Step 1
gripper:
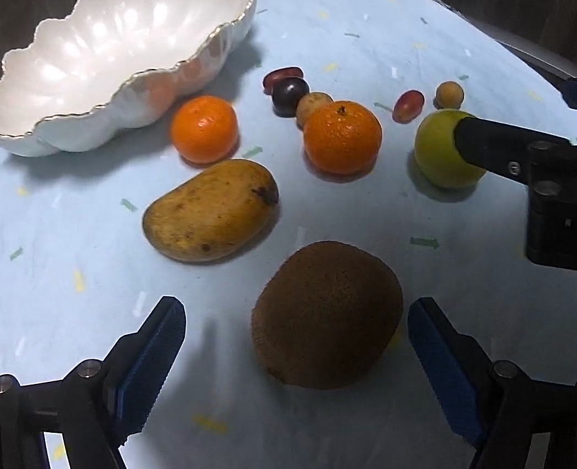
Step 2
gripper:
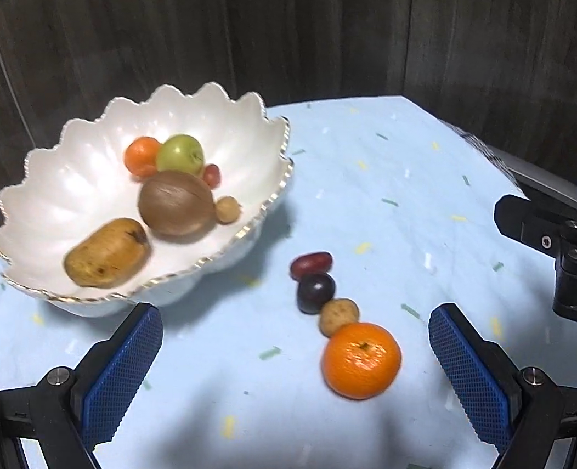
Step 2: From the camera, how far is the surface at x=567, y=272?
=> around 69 mm
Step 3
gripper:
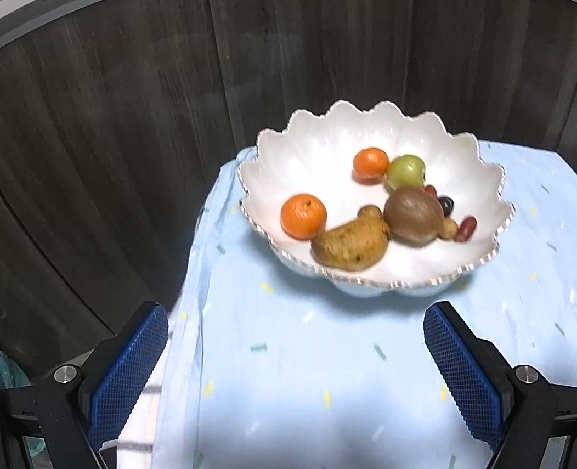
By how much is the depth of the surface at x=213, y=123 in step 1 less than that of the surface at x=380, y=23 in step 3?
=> 362 mm
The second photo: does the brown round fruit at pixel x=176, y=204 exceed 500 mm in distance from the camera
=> no
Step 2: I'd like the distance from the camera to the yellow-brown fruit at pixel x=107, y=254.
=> around 225 mm
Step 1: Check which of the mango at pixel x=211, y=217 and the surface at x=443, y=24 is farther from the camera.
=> the surface at x=443, y=24
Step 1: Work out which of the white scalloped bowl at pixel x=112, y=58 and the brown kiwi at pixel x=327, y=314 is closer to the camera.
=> the brown kiwi
